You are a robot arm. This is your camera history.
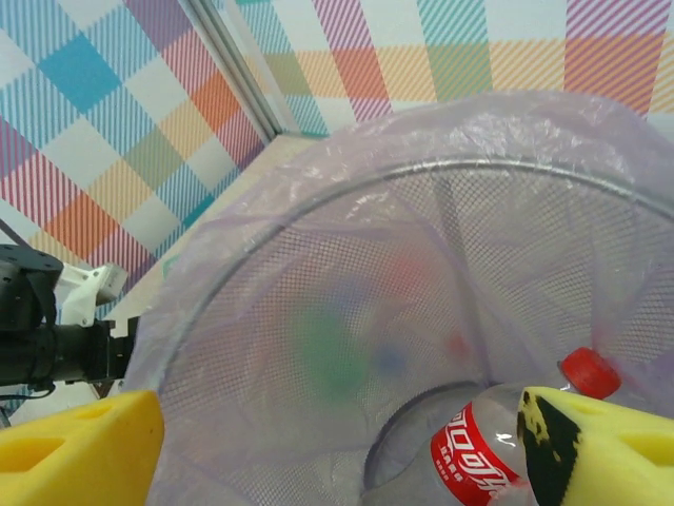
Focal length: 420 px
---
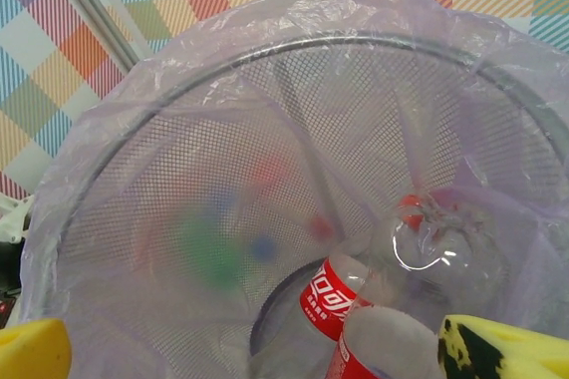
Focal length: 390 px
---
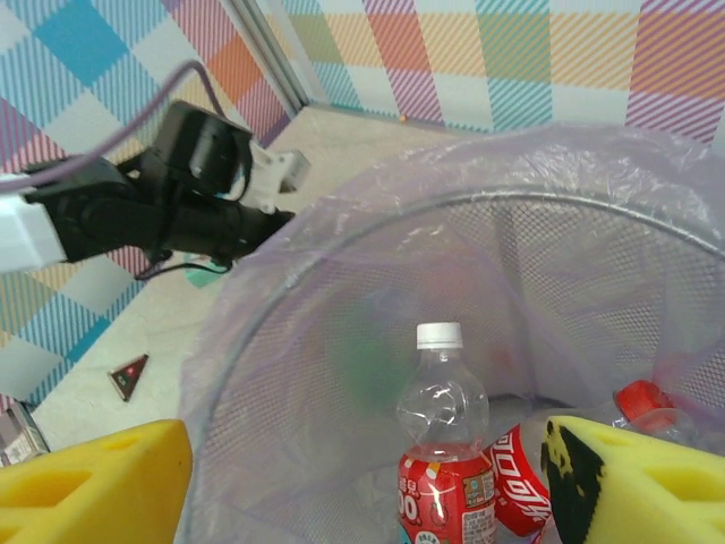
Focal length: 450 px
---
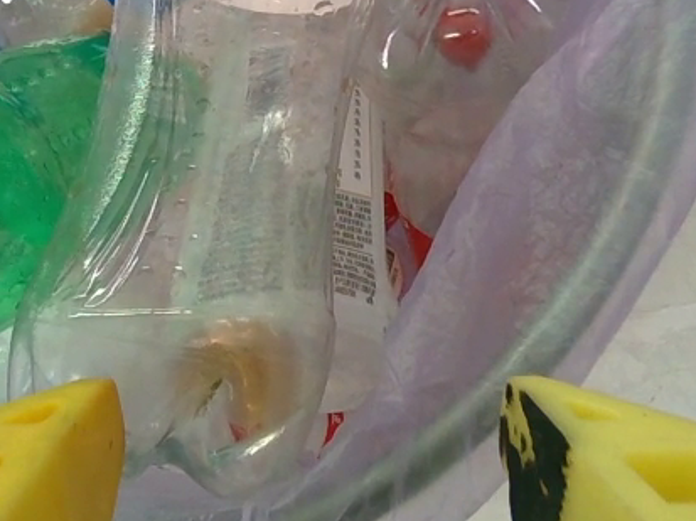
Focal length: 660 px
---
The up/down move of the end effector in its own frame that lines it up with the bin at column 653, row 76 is 34 mm up.
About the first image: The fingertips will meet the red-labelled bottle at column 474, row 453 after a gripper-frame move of 91 mm right, 163 mm down and 116 mm forward.
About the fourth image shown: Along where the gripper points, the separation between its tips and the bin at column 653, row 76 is 45 mm.
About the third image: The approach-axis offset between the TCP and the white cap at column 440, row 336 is 179 mm.
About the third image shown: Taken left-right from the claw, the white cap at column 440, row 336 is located 53 mm right.
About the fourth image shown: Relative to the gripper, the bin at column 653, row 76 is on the right.
